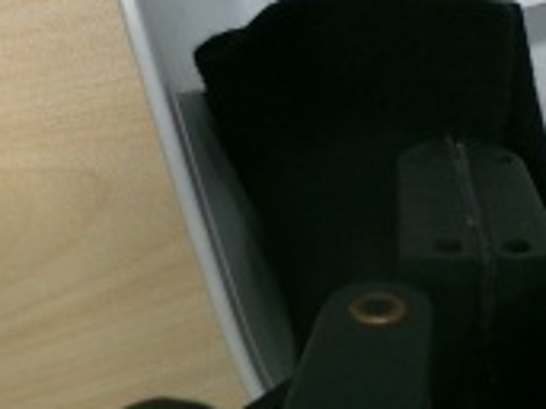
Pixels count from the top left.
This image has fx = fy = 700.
how far is it the surface at (423, 270) to the surface at (1, 333)
Use a full sentence.
Answer: The 3D distance between the surface at (423, 270) and the surface at (1, 333) comes to 6.0 in.
Quick one: the surface at (59, 333) or the surface at (483, 295), which is farther out from the camera? Use a full sentence.
Answer: Of the surface at (483, 295) and the surface at (59, 333), the camera is farther from the surface at (59, 333).
the depth at the surface at (1, 333)? Use a full sentence.
Answer: The depth of the surface at (1, 333) is 7.8 in.
Does the camera see the surface at (33, 330) at a greater distance than the surface at (512, 202)?
Answer: yep
Tell which is farther away: the surface at (247, 7) or the surface at (423, 270). Use a full sentence.
Answer: Between the surface at (247, 7) and the surface at (423, 270), the object deeper in the scene is the surface at (247, 7).
How far is the surface at (33, 330) located from the surface at (512, 202)? Use a full sentence.
Answer: The straight-line distance between the surface at (33, 330) and the surface at (512, 202) is 5.9 in.
